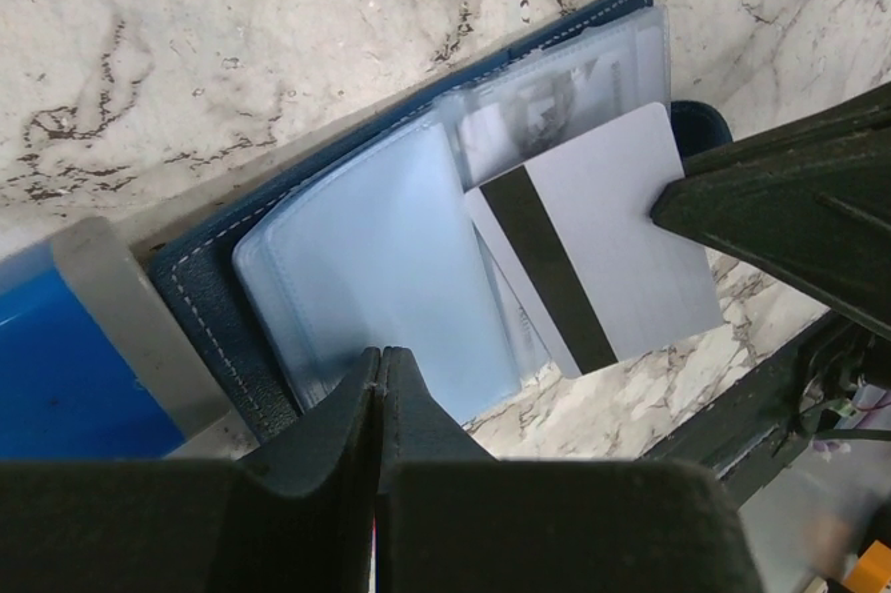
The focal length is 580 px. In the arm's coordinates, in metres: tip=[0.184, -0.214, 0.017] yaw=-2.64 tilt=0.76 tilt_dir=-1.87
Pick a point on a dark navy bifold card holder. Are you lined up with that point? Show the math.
Dark navy bifold card holder: at (195, 280)
Where the gripper would land if lowered straight down: (363, 345)
Offset right in the picture ≈ -0.043 m
Offset up in the picture ≈ 0.030 m
Picture right, in the arm's axes = (cos(yaw), sin(yaw)) = (cos(-2.64), sin(-2.64)) = (-0.877, -0.481)
Picture up, in the arm's axes = (-sin(yaw), cos(yaw)) = (0.481, -0.877)
Move = offset right · picture right + offset up · picture up = -0.043 · (-0.877, -0.481) + 0.030 · (0.481, -0.877) = (0.052, -0.006) m
Target = tip + move = (0.184, -0.214) + (0.052, -0.006) = (0.236, -0.220) m
Length of the move = √(0.052² + (-0.006)²) = 0.052 m
Lined up (within 0.02 m)? 0.052 ≥ 0.02, so no
